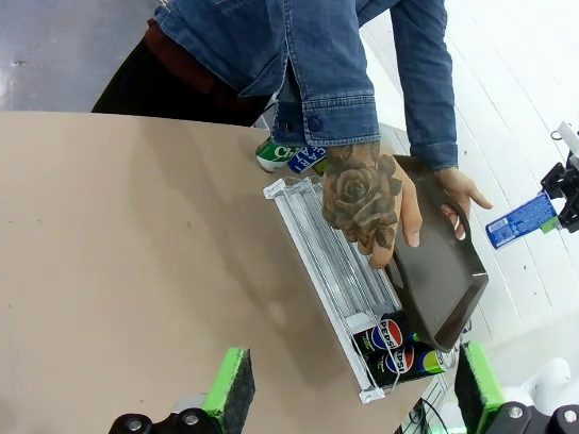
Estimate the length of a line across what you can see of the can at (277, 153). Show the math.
Real size ≈ 5.2 cm
Opposite edges: (265, 141), (287, 163)
Size in pixels = sqrt((287 - 265)^2 + (163 - 141)^2) = 31 px
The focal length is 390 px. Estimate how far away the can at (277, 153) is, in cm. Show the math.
Distance = focal length * real size / size in pixels = 390 * 5.2 / 31 = 65.4 cm
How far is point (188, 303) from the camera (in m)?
0.428
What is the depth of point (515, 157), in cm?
167.1
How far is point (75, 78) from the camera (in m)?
1.482
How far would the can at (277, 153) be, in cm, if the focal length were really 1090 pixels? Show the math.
Distance = focal length * real size / size in pixels = 1090 * 5.2 / 31 = 182.8 cm
